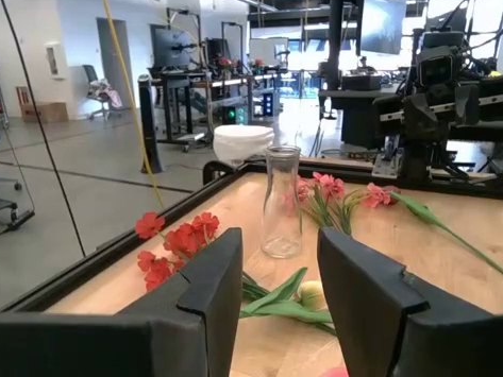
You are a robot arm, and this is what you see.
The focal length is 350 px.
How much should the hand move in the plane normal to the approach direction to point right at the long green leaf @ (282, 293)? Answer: Right by 0.8 in, down by 6.3 in
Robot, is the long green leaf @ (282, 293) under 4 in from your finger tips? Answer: Nope
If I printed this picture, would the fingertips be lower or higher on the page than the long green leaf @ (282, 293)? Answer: Higher
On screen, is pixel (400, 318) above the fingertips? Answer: Nope
